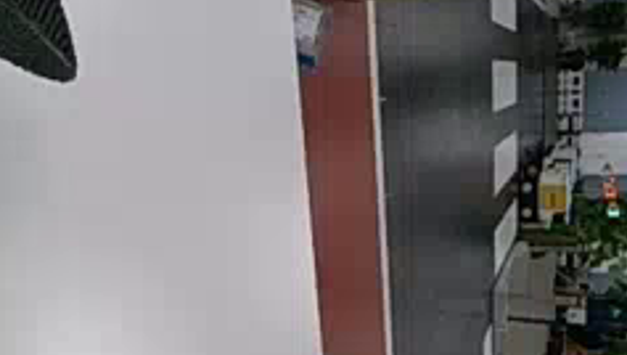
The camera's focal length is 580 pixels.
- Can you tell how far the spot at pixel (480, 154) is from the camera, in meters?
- Approx. 5.824 meters.
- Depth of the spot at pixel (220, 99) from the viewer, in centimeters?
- Approx. 38.0 centimeters.
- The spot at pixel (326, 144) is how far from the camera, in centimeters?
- Approx. 267.4 centimeters.
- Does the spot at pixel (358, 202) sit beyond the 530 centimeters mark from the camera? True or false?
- False.
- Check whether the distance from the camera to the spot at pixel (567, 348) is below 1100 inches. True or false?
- True.
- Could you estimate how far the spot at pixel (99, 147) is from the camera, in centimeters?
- Approx. 29.1 centimeters.
